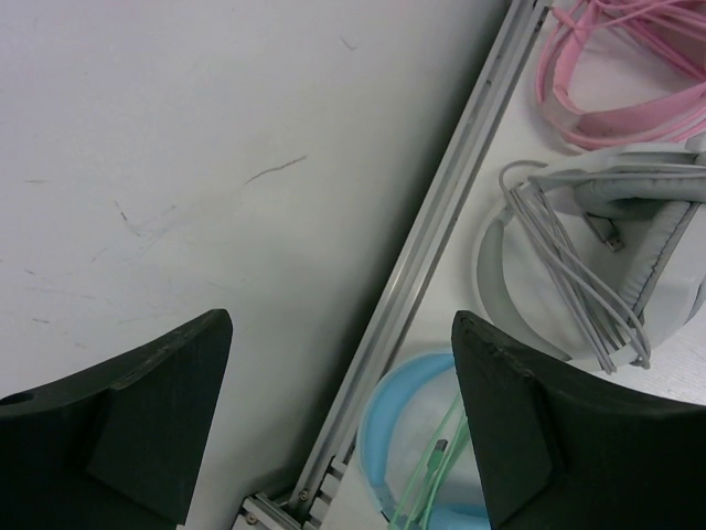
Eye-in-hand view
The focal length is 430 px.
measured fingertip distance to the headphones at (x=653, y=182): 304 millimetres
